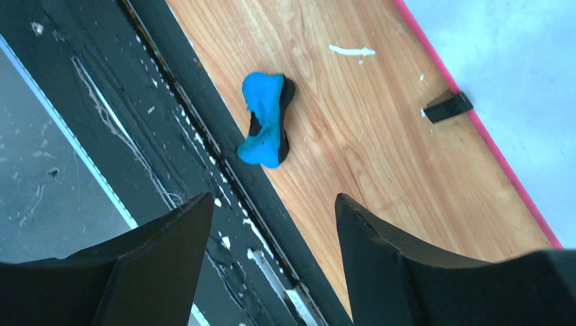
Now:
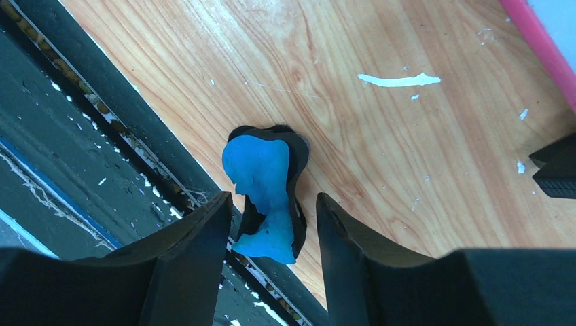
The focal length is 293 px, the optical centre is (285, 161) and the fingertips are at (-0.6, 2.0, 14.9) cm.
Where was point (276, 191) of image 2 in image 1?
[272, 109]
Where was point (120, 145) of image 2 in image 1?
[169, 85]
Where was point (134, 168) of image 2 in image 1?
[176, 101]
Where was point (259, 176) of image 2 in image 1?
[263, 100]
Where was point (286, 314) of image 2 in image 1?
[266, 236]
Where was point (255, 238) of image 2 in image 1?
[254, 147]
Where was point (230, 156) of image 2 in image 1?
[247, 83]
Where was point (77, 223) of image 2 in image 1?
[124, 141]
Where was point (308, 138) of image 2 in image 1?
[296, 84]
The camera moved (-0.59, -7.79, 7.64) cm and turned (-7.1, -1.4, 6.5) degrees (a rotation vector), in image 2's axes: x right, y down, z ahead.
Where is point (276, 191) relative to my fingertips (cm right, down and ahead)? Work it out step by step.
In image 1: (272, 109)
Lens distortion: small
Corrected for the turn = (272, 109) rotated by (7.1, 1.4, -6.5) degrees = (271, 72)
Disparity in y = 72 − 191 = -119 px
Pixels from centre = 72 − 161 = -89 px
Depth = (focal length × move down − pixels from centre × move ahead) ÷ disparity = (293 × (-7.79) − (-89) × 7.64) ÷ (-119) = (-2282.47 − (-679.96)) ÷ (-119) = -1602.51 ÷ (-119) = 13.5 cm
Right of the camera = (x − centre x) × depth ÷ focal length = (276 − 285) × 13.5 ÷ 293 = -0.4 cm
Down from the camera = (y − centre y) × depth ÷ focal length = (191 − 161) × 13.5 ÷ 293 = 1.4 cm
Offset = (right, down, depth) − fingertips = (-0.4, 1.4, 13.5) − (-0.6, 2.0, 14.9) = (0.2, -0.6, -1.4) cm
Between the fingers? maybe
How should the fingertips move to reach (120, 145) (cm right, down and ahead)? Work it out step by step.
In image 1: (169, 85)
Lens distortion: small
Corrected for the turn = (169, 85) rotated by (7.1, 1.4, -6.5) degrees = (163, 60)
Disparity in y = 60 − 145 = -85 px
Pixels from centre = 60 − 161 = -101 px
Depth = (focal length × move down − pixels from centre × move ahead) ÷ disparity = (293 × (-7.79) − (-101) × 7.64) ÷ (-85) = (-2282.47 − (-771.64)) ÷ (-85) = -1510.83 ÷ (-85) = 17.8 cm
Right of the camera = (x − centre x) × depth ÷ focal length = (120 − 285) × 17.8 ÷ 293 = -10.0 cm
Down from the camera = (y − centre y) × depth ÷ focal length = (145 − 161) × 17.8 ÷ 293 = -1.0 cm
Offset = (right, down, depth) − fingertips = (-10.0, -1.0, 17.8) − (-0.6, 2.0, 14.9) = (-9.4, -3.0, 2.9) cm
Between the fingers? no
